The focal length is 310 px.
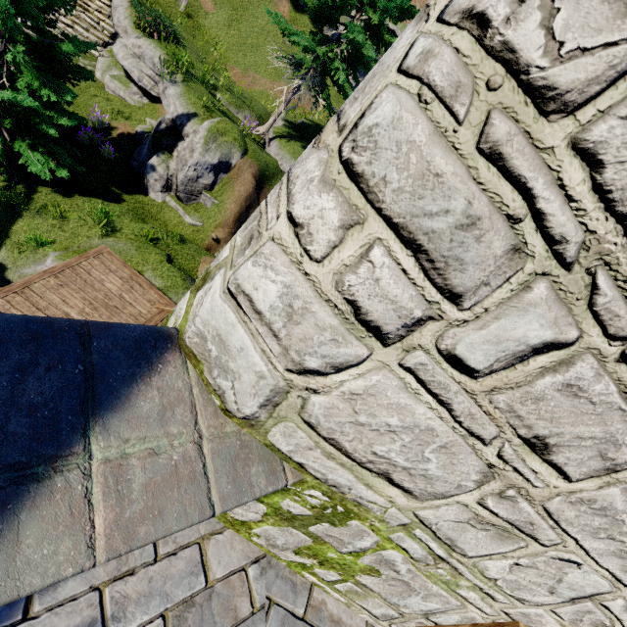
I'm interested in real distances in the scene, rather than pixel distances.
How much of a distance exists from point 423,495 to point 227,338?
1307 mm

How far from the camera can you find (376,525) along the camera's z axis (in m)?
1.90

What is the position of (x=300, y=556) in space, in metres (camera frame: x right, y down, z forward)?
(-0.10, 1.82, 2.35)

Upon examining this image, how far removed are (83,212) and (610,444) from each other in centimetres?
1212

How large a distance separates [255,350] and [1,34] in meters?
11.5

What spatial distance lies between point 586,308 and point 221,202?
12024 millimetres

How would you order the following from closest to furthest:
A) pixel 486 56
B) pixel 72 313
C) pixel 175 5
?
1. pixel 486 56
2. pixel 72 313
3. pixel 175 5

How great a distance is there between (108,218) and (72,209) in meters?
0.93

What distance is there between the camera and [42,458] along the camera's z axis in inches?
42.4

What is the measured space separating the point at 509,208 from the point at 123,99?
1649 cm

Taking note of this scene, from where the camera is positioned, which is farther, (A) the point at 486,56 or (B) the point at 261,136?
(B) the point at 261,136

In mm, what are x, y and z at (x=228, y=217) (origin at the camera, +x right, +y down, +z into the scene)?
(-3147, -3583, 11641)

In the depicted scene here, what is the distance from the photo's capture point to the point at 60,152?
29.1ft

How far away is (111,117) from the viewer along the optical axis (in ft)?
39.2

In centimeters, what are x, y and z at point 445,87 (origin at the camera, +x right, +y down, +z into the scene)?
(38, -65, 90)

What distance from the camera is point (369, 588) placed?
237 cm

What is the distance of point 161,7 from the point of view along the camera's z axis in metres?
16.2

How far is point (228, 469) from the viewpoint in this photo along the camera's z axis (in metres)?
1.51

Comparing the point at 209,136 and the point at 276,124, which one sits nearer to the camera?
the point at 209,136

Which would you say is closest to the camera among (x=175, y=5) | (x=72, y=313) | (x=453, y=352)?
(x=453, y=352)

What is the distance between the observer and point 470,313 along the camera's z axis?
1.08 metres

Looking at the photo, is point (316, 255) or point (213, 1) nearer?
point (316, 255)

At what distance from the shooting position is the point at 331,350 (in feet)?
4.23
